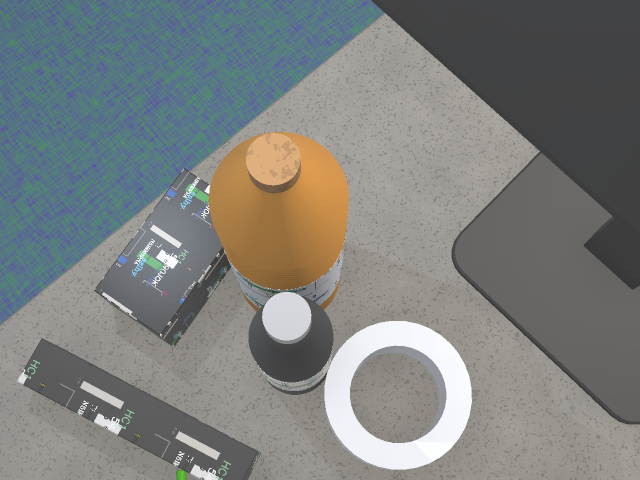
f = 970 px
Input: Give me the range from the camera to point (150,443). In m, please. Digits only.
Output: 0.755
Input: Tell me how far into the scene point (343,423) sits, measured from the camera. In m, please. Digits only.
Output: 0.760
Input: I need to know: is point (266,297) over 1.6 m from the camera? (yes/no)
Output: No
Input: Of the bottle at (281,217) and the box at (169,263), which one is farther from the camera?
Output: box
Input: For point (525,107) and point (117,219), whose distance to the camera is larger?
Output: point (117,219)
